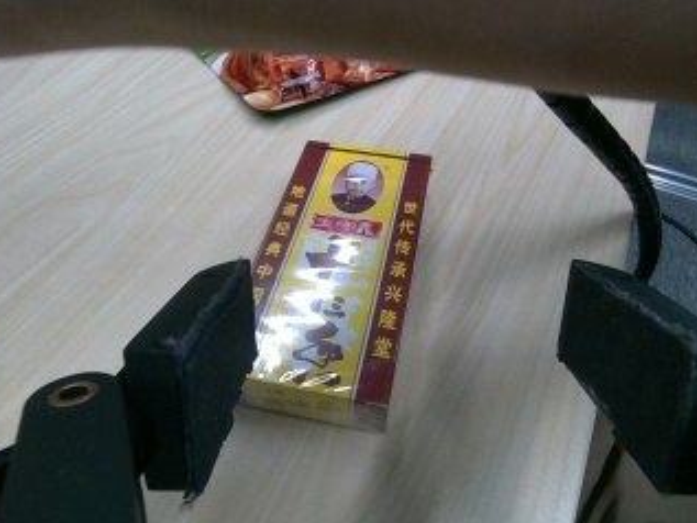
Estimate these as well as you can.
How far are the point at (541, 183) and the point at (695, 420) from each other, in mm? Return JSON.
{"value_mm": 189}
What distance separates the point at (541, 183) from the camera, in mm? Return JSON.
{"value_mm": 238}
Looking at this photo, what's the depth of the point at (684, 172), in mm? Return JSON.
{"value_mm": 1195}
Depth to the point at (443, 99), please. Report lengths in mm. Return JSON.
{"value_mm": 284}
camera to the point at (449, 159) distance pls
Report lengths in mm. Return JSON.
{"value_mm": 250}
